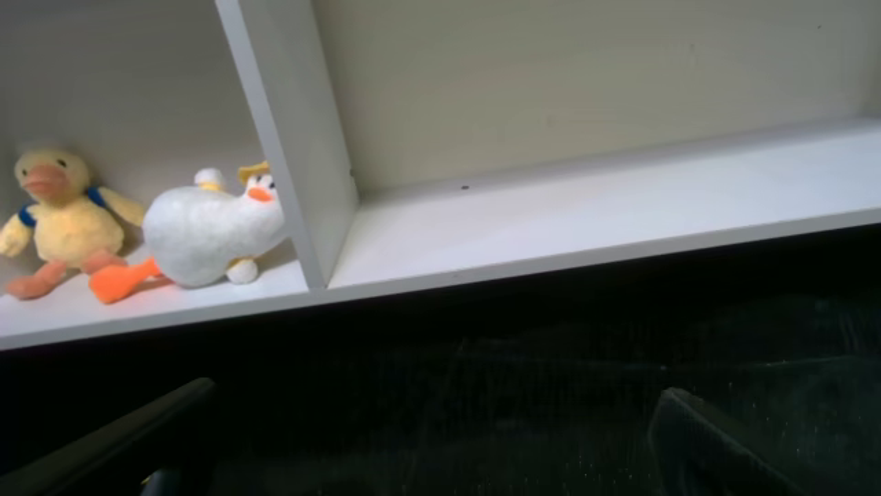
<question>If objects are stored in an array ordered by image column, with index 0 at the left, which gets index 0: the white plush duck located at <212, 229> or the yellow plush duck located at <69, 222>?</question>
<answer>the yellow plush duck</answer>
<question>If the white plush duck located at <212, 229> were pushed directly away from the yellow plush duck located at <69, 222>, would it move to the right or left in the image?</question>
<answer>right</answer>
